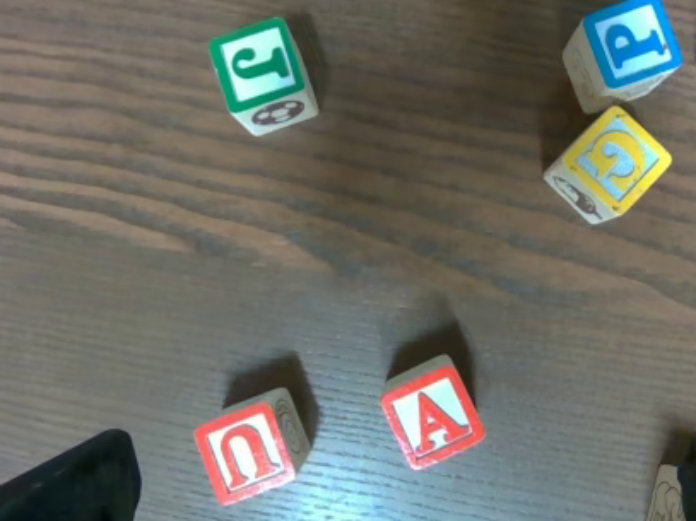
Would you say the cube located at column 428, row 421 or the point at column 474, row 89 is farther from the camera?
Answer:
the point at column 474, row 89
What is the distance between the point at column 522, row 337 and the cube located at column 428, row 421, measured point to point?
Answer:
Somewhere around 0.057 m.
Checking: how far is the point at column 486, row 400 from my camera right now?
Answer:
The camera is 0.223 m from the point at column 486, row 400.
